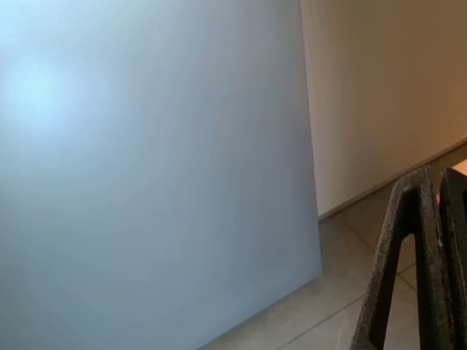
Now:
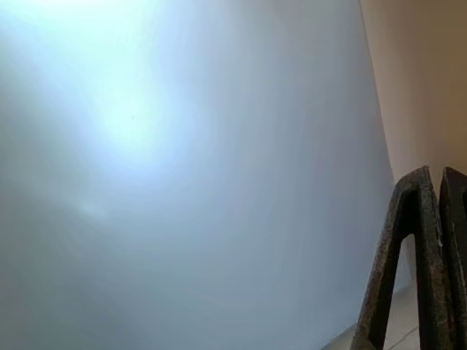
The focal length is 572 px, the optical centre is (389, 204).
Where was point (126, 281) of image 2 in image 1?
[13, 250]
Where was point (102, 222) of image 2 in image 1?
out of view
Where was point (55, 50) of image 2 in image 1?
out of view
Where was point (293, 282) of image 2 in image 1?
[199, 265]
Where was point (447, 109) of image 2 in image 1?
[375, 105]
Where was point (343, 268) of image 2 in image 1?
[253, 255]
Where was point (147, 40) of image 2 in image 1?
out of view
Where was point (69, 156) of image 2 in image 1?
out of view
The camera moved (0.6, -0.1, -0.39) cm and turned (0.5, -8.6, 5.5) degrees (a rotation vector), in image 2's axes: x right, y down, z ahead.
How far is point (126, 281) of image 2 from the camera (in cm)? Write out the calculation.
Match in image 1: (13, 250)
Lens distortion: small
With the camera's turn undone = (13, 250) rotated by (-0.5, 8.6, -5.5) degrees = (131, 280)
Disparity in x = 131 - 126 = 5 px, too small to triangulate
Estimated depth ≈ 74.0 cm
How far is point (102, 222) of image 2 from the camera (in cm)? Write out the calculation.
Match in image 1: out of view, so can't triangulate
Estimated depth ≈ 67.9 cm
